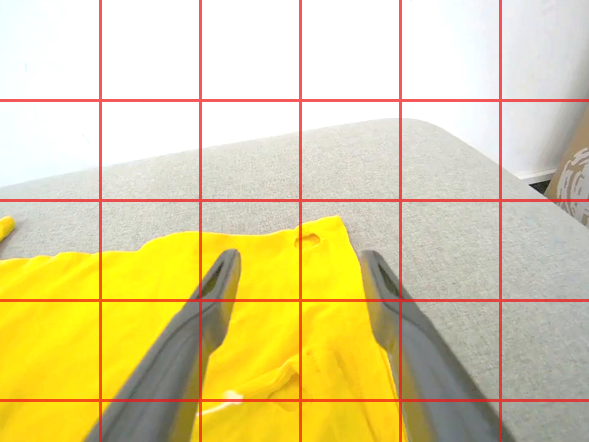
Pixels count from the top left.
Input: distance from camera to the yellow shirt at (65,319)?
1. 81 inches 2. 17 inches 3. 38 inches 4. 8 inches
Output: 4.
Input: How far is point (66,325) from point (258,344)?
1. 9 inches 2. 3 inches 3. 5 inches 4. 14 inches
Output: 3.
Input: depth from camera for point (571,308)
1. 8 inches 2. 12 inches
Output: 1.
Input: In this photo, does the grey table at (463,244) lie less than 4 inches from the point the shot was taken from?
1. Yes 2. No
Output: 2.
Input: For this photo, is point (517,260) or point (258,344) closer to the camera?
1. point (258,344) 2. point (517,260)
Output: 1.
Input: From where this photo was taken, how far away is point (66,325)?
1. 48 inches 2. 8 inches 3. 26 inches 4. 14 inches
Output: 2.
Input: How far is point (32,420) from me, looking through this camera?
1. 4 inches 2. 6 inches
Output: 2.
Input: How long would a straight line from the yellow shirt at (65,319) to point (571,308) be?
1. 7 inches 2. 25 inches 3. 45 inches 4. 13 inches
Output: 4.
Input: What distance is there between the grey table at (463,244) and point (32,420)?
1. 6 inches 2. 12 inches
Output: 2.
